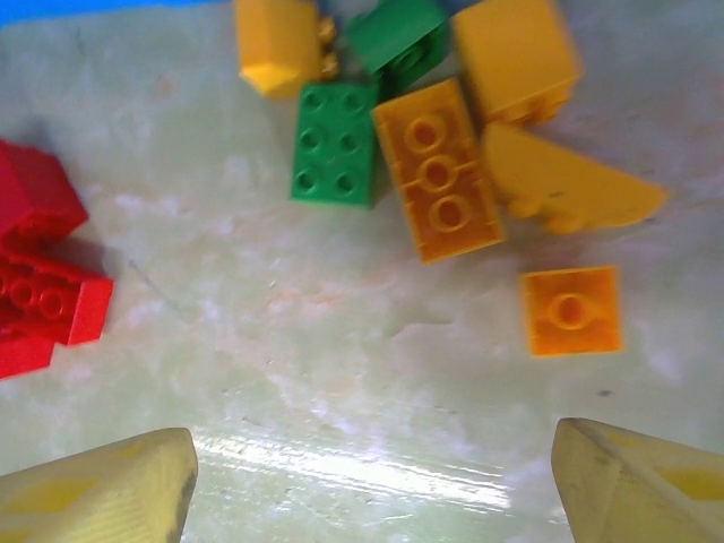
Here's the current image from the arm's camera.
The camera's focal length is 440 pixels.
[request] In gripper-forward terms, how far away is the single-stud orange brick at (571, 304) from the tips?
[reply] 7.3 cm
[request] From the wrist camera view, how far is the green brick at (335, 130) from the fingertips?
[reply] 12.4 cm
[request] What's the horizontal offset of the single-stud orange brick at (571, 304) from the tool tip in this view?
[reply] 7.5 cm right
